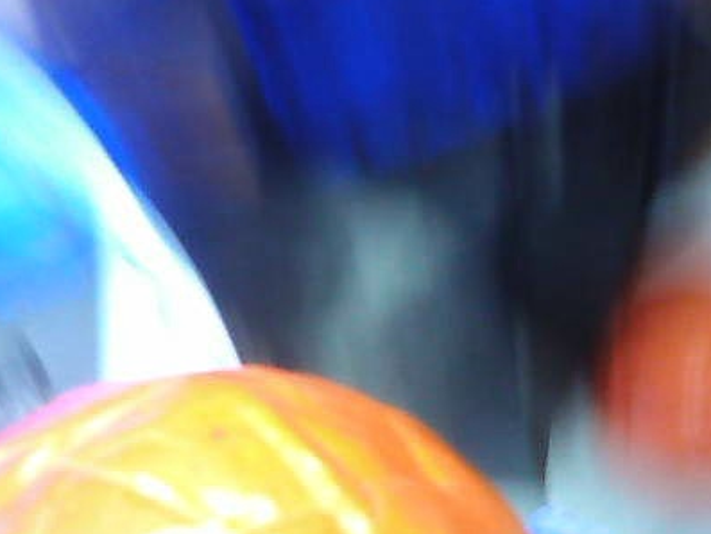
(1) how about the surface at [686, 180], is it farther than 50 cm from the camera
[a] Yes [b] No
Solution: [b]
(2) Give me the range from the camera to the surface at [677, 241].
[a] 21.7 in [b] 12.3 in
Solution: [b]
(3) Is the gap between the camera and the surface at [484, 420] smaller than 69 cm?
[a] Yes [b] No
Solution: [a]
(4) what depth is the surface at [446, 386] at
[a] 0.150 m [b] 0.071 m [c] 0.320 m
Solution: [c]
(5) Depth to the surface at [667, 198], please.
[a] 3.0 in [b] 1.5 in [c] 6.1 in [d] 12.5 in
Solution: [d]
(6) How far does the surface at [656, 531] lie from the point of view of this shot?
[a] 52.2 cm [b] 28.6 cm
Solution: [b]
